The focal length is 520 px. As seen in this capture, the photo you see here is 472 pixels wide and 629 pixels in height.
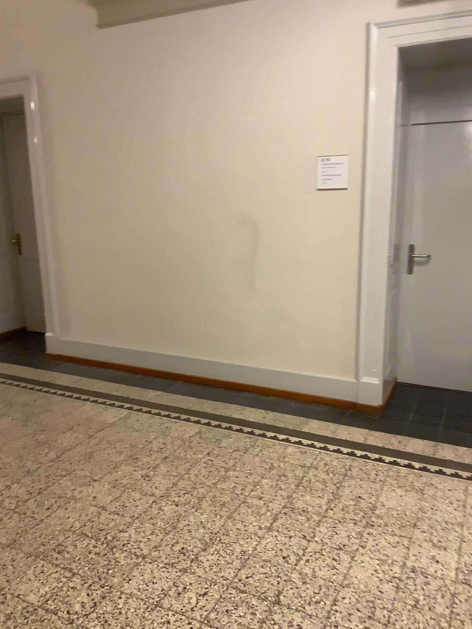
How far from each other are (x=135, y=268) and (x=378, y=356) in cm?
210

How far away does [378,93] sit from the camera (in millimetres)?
3236

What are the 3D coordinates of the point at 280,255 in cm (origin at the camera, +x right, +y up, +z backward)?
(33, 38, -378)

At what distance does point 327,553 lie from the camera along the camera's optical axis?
2238mm

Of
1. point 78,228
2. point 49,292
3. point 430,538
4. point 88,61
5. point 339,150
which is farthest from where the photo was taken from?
point 49,292

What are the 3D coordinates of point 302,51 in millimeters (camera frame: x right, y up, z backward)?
(441, 1675, -3420)

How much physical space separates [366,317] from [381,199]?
0.79 m

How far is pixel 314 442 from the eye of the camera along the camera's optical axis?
3219mm

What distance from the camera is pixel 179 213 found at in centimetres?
409

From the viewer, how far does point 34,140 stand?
4.60 metres

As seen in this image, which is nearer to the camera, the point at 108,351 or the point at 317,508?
the point at 317,508

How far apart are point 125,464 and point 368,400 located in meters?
1.70

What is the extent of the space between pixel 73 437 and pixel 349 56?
2976mm

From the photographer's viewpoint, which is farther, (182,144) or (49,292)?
(49,292)

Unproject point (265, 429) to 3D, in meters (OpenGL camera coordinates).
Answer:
(0.20, -0.80, -3.41)

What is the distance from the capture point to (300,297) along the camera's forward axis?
3.78 metres

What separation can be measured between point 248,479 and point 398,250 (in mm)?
2020

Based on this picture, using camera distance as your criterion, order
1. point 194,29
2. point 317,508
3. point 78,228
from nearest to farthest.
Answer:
point 317,508, point 194,29, point 78,228

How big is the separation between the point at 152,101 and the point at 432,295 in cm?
260

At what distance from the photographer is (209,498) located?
2646 millimetres

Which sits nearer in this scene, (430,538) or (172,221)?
(430,538)

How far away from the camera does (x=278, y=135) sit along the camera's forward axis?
11.8 feet

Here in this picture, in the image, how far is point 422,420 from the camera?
137 inches
